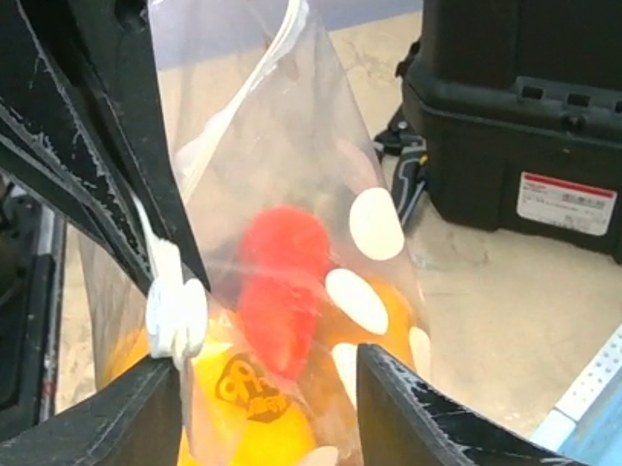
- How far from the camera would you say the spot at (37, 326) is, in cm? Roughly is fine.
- The camera is 44 cm from the spot at (37, 326).
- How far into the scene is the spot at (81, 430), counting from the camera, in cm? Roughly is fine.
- Somewhere near 9 cm.
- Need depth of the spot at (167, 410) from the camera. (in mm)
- 116 mm.
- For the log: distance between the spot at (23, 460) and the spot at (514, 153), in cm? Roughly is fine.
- About 36 cm.
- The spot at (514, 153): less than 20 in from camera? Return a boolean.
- true
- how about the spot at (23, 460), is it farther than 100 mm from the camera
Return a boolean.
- false
